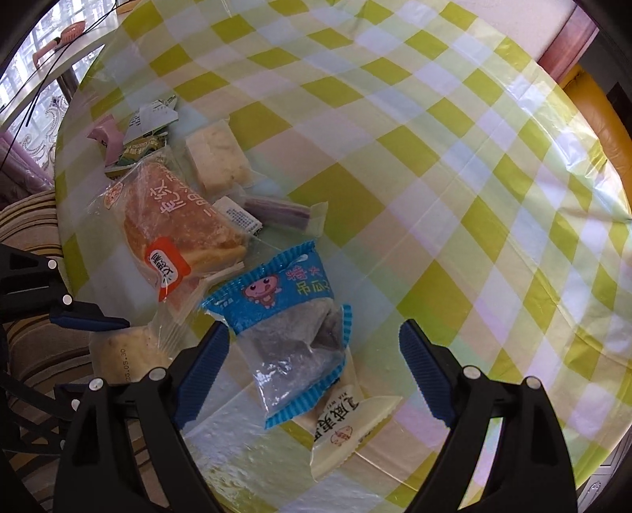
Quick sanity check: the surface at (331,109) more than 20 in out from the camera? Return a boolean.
False
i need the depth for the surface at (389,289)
6.5 in
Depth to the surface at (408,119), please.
9.1 in
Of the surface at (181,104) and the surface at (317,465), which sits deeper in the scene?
The surface at (181,104)
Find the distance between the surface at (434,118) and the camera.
9.3 in
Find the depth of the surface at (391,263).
6.8 in
